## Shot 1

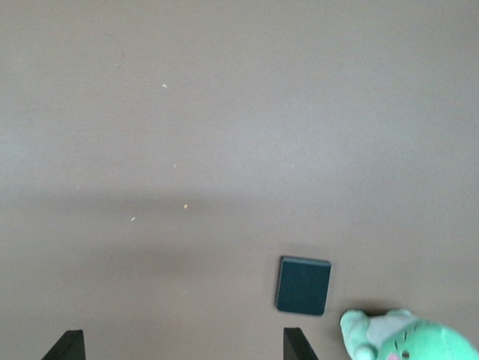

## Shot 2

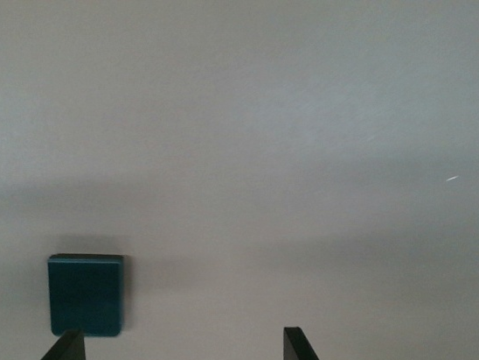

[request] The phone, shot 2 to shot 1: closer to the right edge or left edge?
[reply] right edge
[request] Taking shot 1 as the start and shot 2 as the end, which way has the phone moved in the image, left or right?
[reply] left
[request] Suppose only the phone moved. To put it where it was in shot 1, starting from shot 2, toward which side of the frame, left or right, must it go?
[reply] right
